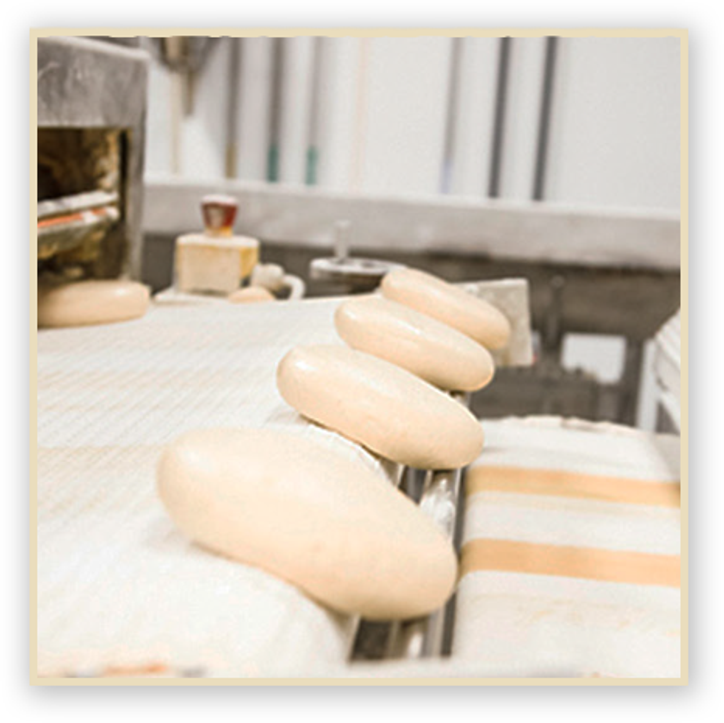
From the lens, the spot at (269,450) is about 46.3 inches away.
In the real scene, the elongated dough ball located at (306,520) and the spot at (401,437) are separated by 11.7 inches, point to point.
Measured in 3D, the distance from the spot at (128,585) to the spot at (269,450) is 6.0 inches.
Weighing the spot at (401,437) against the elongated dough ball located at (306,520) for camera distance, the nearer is the elongated dough ball located at (306,520).
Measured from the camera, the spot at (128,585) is 44.9 inches away.
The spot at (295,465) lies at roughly 45.8 inches from the camera.
